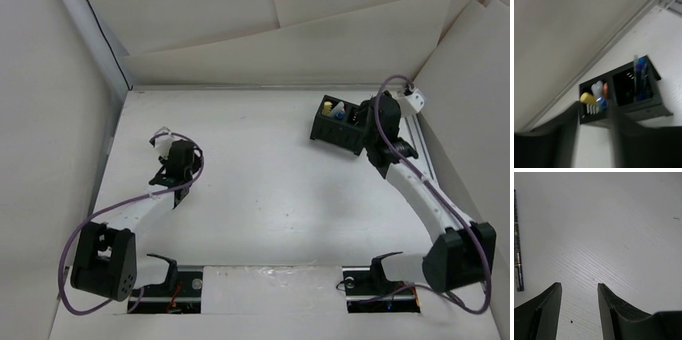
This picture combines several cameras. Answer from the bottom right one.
What direction, left or right, puts the gripper in line with the slim dark pen near <515, 239>?
[1] left [2] right
-> 1
How far must the end effector move forward until its tips are level with the slim dark pen near <515, 239>?
[1] 383mm [2] 38mm [3] 178mm [4] 83mm
-> 4
